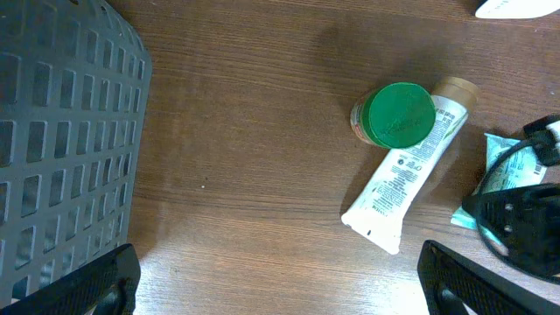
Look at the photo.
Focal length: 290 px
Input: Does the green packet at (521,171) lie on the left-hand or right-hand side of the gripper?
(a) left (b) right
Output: (b) right
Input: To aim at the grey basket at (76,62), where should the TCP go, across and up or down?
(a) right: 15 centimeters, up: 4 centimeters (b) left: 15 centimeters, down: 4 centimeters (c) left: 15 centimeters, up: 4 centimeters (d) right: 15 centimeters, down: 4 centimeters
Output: (c) left: 15 centimeters, up: 4 centimeters
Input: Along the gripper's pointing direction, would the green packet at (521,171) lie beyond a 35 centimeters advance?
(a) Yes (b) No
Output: (b) No
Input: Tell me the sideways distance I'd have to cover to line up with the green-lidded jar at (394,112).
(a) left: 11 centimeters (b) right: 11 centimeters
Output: (b) right: 11 centimeters
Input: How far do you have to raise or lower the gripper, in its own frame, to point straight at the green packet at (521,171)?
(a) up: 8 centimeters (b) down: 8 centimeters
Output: (b) down: 8 centimeters
